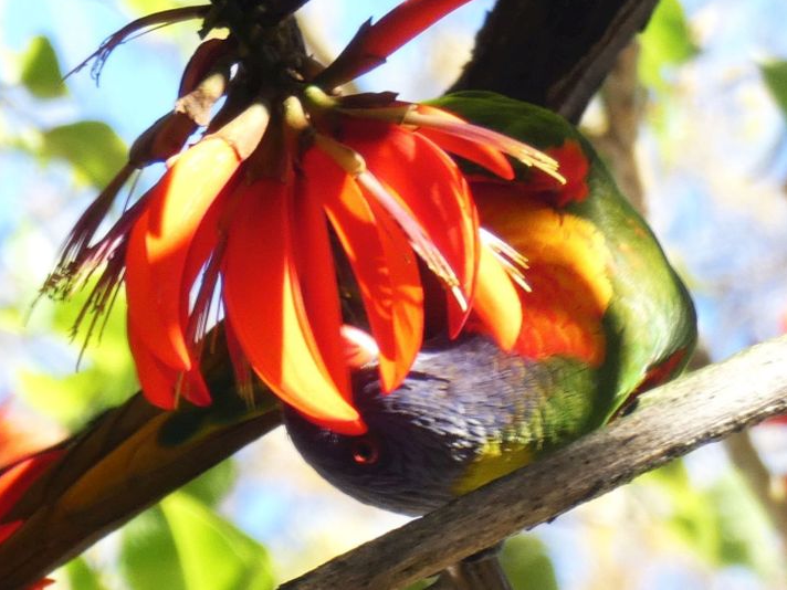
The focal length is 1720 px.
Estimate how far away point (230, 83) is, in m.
0.450
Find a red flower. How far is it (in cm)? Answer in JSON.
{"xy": [297, 217], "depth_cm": 44.9}
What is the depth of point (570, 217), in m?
0.601
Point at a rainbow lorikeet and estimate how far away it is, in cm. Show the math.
Position in the image: (554, 355)
Opposite edges: (388, 507), (623, 199)
Size in the image = √((623 - 388)² + (507 - 199)²) = 387 px
Physical size ≈ 12.8 cm
Depth = focal length · physical size / size in the image = 1720 · 12.8 / 387 = 56.9 cm
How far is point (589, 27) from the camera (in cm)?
63.1
